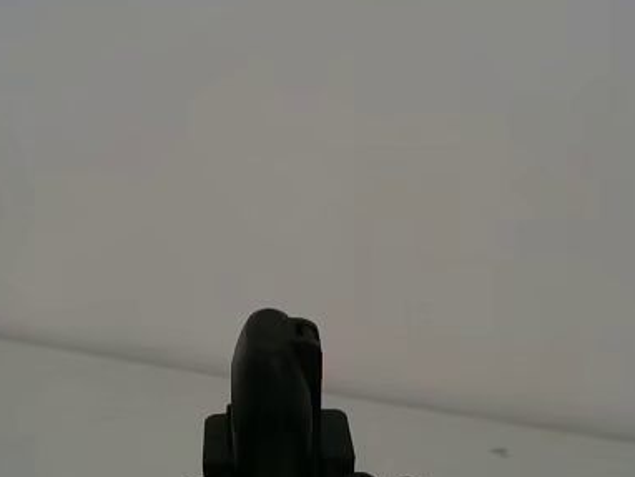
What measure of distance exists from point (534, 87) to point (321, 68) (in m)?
0.126

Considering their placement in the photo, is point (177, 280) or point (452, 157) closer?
point (452, 157)

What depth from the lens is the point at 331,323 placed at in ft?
1.558

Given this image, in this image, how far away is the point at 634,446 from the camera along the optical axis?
43.0 cm

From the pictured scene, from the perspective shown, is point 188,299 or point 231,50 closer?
point 231,50

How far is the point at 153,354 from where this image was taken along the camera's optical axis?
1.647ft

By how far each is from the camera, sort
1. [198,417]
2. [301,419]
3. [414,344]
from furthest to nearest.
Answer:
[414,344] → [198,417] → [301,419]

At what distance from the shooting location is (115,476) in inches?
13.97

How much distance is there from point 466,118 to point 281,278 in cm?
16.3

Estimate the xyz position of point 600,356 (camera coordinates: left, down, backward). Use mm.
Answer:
(-190, 80, -453)

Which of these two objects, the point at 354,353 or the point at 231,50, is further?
the point at 354,353

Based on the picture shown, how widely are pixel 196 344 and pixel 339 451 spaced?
359 mm

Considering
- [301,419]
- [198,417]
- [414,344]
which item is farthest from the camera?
[414,344]

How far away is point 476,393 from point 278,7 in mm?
294

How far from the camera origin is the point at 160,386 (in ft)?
1.454

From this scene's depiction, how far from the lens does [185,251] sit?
0.475 meters

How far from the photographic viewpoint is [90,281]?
49.5cm

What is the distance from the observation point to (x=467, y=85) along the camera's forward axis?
1.347ft

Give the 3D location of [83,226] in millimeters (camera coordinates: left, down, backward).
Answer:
(176, -9, -481)

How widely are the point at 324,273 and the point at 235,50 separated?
0.160 meters

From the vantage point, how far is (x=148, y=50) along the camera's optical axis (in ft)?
1.410

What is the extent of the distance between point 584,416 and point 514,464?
9.5 cm

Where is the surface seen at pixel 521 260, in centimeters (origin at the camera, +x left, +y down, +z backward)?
(-13.1, 1.5, -44.1)
